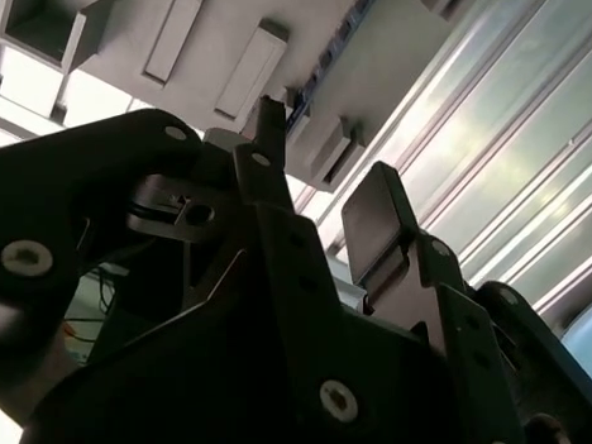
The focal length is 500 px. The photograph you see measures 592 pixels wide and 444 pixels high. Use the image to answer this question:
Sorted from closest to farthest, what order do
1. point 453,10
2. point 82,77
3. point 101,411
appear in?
point 101,411, point 453,10, point 82,77

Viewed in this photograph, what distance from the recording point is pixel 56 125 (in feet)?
0.995

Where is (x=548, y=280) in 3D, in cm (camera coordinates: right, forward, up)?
(18.0, 36.2, -4.1)

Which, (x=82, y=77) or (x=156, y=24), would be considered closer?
(x=156, y=24)

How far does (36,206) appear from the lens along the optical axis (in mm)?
73

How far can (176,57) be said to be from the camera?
10.26 inches

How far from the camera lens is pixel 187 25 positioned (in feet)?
0.821

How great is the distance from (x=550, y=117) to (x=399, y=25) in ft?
0.358

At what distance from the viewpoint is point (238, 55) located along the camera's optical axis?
0.267m

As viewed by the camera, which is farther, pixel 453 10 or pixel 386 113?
pixel 386 113

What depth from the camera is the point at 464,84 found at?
0.281 m

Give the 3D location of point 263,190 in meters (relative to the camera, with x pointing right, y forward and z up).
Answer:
(-0.007, 0.106, 0.007)

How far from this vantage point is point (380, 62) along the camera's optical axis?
269 millimetres

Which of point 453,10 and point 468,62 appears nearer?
point 453,10

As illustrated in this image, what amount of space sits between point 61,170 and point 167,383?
4.0cm

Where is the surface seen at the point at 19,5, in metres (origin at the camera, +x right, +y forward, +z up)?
(-0.131, 0.227, 0.103)

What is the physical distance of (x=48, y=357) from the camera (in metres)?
0.068

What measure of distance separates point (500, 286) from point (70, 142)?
0.342 ft

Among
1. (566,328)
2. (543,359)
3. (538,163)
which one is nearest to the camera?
(543,359)

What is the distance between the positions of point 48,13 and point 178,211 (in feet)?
0.707

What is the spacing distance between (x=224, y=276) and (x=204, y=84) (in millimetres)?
206

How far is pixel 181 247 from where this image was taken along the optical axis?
4.34 inches

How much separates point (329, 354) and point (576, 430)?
0.057 m
